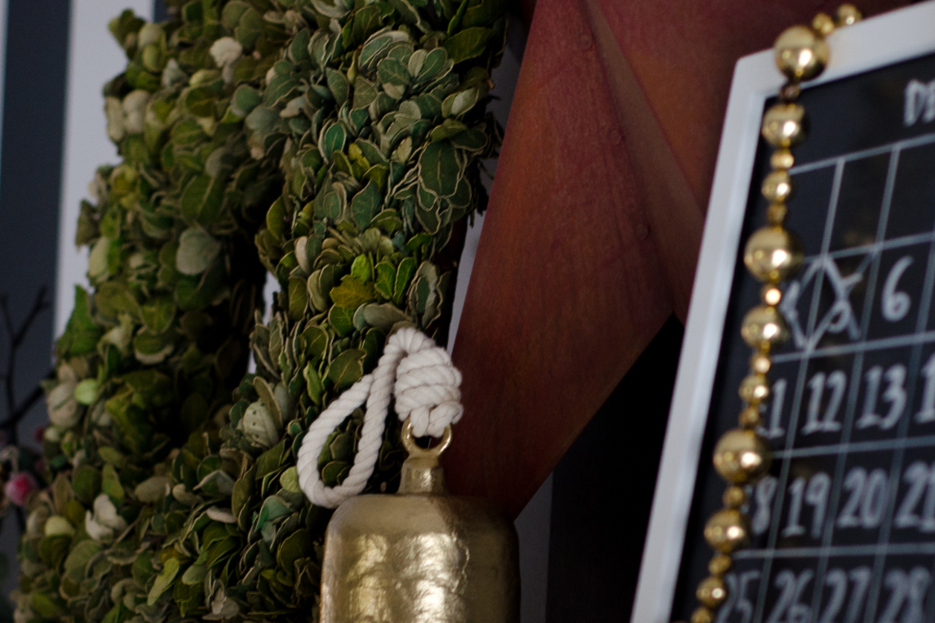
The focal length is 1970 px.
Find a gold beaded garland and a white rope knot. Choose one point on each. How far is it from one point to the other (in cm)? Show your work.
Gold beaded garland: pixel (759, 337), depth: about 72.6 cm
White rope knot: pixel (375, 391), depth: about 89.7 cm
Offset in the image plane: about 16.2 cm
Depth offset = 89.7 - 72.6 = 17.1 cm
Straight-line distance = sqrt(offset in the image plane^2 + depth offset^2) = sqrt(16.2^2 + 17.1^2) = 23.6 cm
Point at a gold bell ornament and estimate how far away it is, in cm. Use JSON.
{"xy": [410, 542], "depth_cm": 83.4}
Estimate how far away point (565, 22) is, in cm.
95.0
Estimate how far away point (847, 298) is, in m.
0.713
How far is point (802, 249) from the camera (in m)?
0.731
